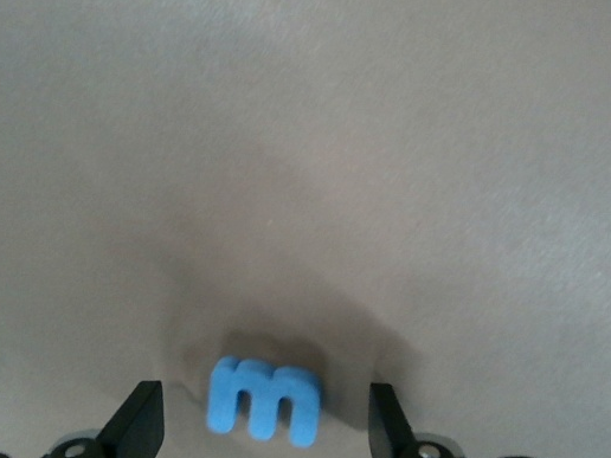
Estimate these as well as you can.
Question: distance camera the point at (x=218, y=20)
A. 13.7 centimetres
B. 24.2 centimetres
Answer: A

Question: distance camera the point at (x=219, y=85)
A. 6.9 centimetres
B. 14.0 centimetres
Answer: B

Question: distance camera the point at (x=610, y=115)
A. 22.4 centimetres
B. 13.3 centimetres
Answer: B

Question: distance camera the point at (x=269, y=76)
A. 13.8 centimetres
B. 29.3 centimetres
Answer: A

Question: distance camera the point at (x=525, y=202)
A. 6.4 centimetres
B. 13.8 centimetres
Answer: B

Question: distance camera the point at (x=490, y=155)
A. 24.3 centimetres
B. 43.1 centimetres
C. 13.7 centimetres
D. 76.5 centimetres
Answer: C

